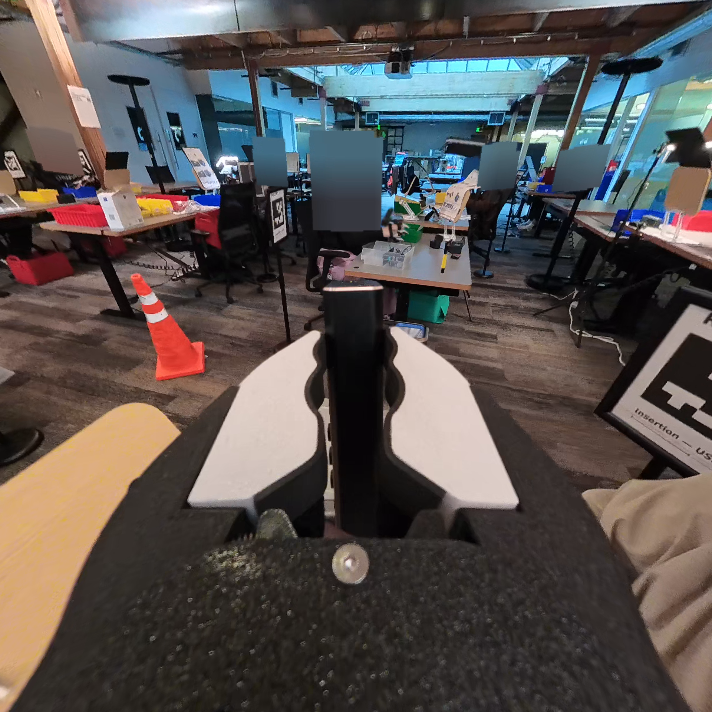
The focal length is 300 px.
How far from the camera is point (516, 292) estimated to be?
339.0cm

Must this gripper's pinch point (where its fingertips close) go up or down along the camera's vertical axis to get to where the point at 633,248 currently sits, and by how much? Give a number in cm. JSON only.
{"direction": "up", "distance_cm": 78.5}

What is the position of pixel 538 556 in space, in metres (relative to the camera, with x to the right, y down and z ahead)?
(0.033, 0.036, 0.054)

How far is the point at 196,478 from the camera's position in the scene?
6.6 centimetres

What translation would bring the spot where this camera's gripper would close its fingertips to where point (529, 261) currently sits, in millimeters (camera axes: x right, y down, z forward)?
(2521, -1367, 4199)

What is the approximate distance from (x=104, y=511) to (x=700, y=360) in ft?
3.06

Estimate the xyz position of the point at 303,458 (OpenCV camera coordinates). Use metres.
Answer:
(-0.013, 0.024, 0.071)

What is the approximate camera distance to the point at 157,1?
11.225ft

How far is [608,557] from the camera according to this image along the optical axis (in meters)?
0.05

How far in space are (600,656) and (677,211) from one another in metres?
2.70

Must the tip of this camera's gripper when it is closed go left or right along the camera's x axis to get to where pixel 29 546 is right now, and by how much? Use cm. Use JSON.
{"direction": "left", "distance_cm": 35.2}

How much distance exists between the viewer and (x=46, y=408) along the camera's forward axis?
1754 millimetres

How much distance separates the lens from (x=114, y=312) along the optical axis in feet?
8.85

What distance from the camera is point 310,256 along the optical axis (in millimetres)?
2229

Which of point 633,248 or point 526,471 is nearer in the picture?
point 526,471

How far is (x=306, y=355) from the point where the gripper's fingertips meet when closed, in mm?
41

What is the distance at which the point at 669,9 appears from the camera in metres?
4.03

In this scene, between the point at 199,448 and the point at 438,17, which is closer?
the point at 199,448

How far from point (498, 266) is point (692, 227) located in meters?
2.15

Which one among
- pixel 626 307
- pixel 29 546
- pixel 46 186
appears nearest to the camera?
pixel 29 546

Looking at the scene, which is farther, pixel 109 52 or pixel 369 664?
pixel 109 52

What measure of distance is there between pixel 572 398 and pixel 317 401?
7.623ft

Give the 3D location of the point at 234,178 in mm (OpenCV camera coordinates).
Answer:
(-1463, -2139, 3609)

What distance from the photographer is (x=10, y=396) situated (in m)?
1.82

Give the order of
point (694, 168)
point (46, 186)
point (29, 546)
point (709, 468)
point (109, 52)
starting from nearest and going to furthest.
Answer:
point (29, 546)
point (709, 468)
point (694, 168)
point (46, 186)
point (109, 52)

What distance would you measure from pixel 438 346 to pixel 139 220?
2.56 m

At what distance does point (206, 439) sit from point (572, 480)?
6.068 feet
